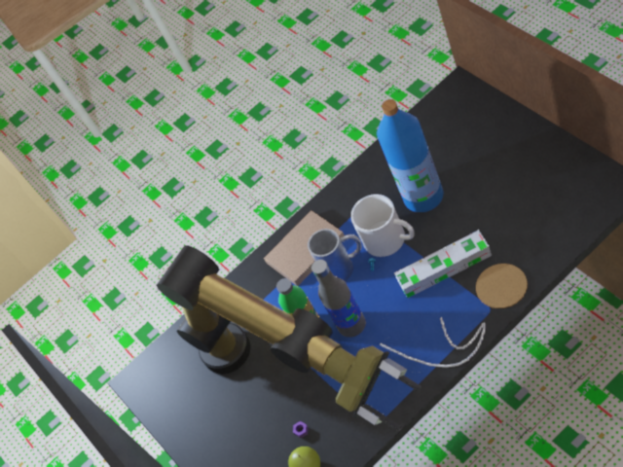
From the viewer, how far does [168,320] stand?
320.7 centimetres

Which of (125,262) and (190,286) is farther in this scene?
(125,262)

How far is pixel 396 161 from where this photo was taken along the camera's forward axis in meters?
2.22

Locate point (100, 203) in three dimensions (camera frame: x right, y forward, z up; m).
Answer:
(-0.684, 3.549, 0.096)

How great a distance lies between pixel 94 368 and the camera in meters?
3.19

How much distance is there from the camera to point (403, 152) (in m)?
2.19

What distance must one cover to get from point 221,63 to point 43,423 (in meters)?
1.36

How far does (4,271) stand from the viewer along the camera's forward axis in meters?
3.37

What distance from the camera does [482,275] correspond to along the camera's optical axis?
2.22 metres

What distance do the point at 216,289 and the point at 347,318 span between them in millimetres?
327

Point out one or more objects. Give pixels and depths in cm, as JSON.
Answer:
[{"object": "box", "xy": [443, 264], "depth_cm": 222.4}]

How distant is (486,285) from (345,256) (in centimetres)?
29.7

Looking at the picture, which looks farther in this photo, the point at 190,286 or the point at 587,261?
the point at 587,261

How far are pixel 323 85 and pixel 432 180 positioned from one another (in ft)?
4.32

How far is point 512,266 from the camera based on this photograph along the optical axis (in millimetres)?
2211

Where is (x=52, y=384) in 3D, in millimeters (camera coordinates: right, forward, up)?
(-471, 1988, -275)

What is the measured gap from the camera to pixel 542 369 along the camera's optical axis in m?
2.77

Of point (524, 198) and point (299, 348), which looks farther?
point (524, 198)
